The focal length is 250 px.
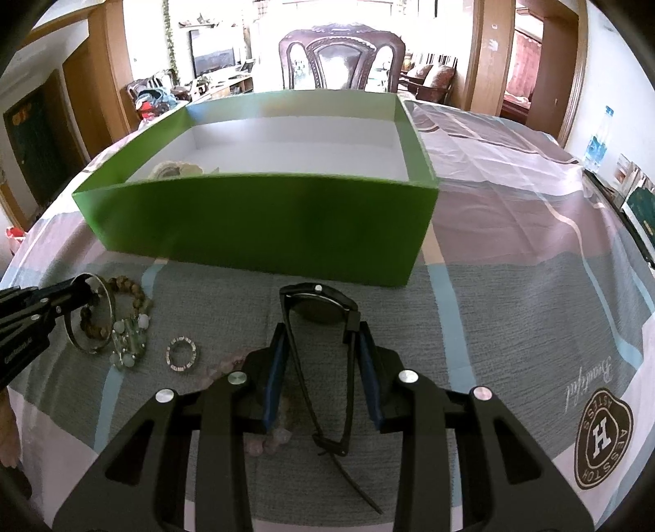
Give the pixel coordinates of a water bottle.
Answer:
[598,139]

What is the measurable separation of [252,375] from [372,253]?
0.084m

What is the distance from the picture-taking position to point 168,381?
114mm

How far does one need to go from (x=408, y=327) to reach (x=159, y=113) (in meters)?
3.188

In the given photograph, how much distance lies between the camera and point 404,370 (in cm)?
7.9

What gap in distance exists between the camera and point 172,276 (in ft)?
0.528

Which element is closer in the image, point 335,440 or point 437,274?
point 335,440

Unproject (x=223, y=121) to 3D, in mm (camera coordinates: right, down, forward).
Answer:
(-130, -188, 269)

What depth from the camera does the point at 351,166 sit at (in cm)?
24.5

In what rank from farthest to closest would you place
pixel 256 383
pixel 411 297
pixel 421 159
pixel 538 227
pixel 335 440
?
1. pixel 538 227
2. pixel 411 297
3. pixel 421 159
4. pixel 335 440
5. pixel 256 383

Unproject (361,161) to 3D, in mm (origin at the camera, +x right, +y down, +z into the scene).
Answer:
(41, -114, 253)

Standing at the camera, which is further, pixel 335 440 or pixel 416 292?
pixel 416 292

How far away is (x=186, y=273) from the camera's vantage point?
0.163 meters

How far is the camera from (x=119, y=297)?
0.149 meters

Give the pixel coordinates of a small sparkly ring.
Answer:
[182, 354]

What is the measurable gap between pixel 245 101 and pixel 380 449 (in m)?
0.346

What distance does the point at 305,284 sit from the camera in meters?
0.120

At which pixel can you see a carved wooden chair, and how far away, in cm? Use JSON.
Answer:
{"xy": [340, 57], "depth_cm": 65.4}

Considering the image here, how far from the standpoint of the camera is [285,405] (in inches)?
4.32

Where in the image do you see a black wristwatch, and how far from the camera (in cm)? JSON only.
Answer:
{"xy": [324, 305], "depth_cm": 11.9}
